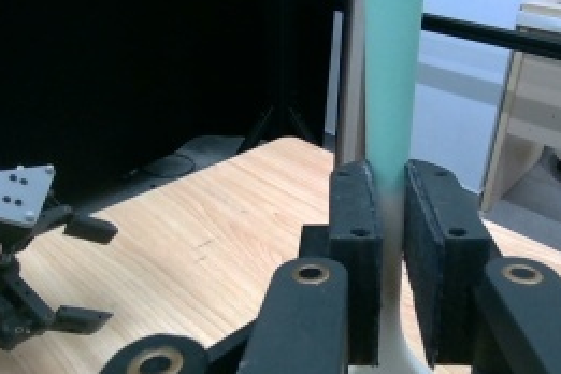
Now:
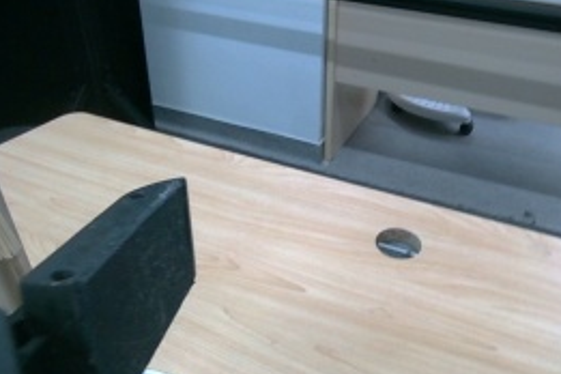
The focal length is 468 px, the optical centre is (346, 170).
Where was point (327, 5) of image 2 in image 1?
[512, 56]
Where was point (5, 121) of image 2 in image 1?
[202, 129]
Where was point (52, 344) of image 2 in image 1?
on the gripper
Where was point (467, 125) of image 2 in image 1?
out of view
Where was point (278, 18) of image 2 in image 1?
[459, 64]
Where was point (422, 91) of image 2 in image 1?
out of view
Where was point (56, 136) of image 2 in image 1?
[276, 156]
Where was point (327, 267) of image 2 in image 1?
hidden
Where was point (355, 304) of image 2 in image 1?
out of view
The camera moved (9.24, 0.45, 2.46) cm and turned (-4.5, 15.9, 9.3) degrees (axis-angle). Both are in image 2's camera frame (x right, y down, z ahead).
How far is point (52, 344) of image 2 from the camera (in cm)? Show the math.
Same point in image 1: it moves with the camera, so can't triangulate
Depth: about 6.2 cm
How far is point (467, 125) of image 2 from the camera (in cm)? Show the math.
Same point in image 1: out of view, so can't triangulate
Depth: about 196.7 cm
